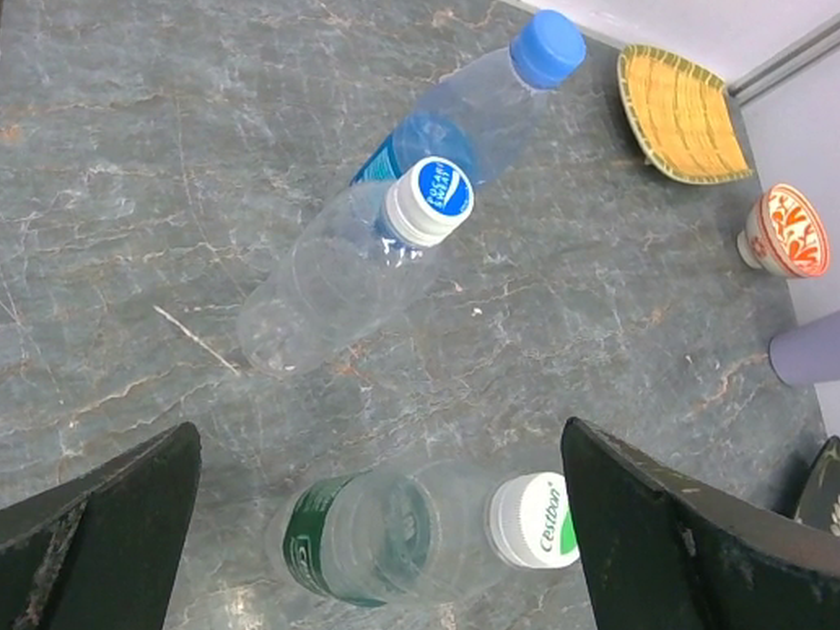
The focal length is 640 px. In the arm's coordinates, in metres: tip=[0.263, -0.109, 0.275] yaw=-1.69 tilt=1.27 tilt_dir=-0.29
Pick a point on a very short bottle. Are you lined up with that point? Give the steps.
Very short bottle: pixel (362, 262)
Going straight down, the gripper lands at: (166, 522)
Offset right in the image ≈ 0.043 m
Offset up in the image ≈ 0.101 m
Image right, in the arm's axes = (cos(yaw), sin(yaw)) = (cos(-1.69), sin(-1.69)) = (-0.119, -0.993)
Image up, in the arm's axes = (-sin(yaw), cos(yaw)) = (0.993, -0.119)
Move = offset right · image right + offset up · image up = 0.043 · (-0.119, -0.993) + 0.101 · (0.993, -0.119) = (0.095, -0.055) m
New position = tip + move = (0.263, -0.109) + (0.095, -0.055) = (0.358, -0.164) m
Distance to move = √(0.095² + (-0.055)²) = 0.110 m
Lined up (within 0.02 m)? 0.110 ≥ 0.02, so no
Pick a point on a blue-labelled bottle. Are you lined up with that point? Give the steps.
Blue-labelled bottle: pixel (477, 119)
Going straight down, the gripper lands at: (166, 522)
Offset right in the image ≈ 0.106 m
Offset up in the image ≈ 0.198 m
Image right, in the arm's axes = (cos(yaw), sin(yaw)) = (cos(-1.69), sin(-1.69)) = (-0.119, -0.993)
Image up, in the arm's axes = (-sin(yaw), cos(yaw)) = (0.993, -0.119)
Move = offset right · image right + offset up · image up = 0.106 · (-0.119, -0.993) + 0.198 · (0.993, -0.119) = (0.184, -0.129) m
New position = tip + move = (0.263, -0.109) + (0.184, -0.129) = (0.447, -0.238) m
Distance to move = √(0.184² + (-0.129)²) = 0.225 m
Lined up (within 0.02 m)? 0.225 ≥ 0.02, so no
